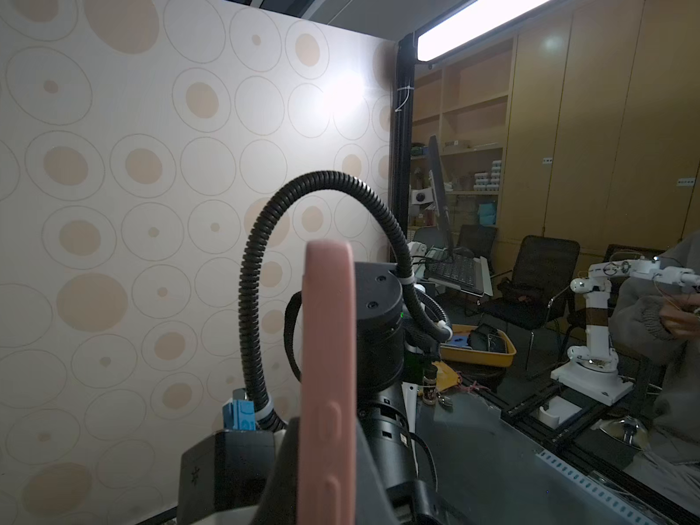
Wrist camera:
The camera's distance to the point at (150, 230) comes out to 521 mm.
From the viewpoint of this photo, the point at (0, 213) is 405 mm away.
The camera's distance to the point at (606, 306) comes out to 943 mm.
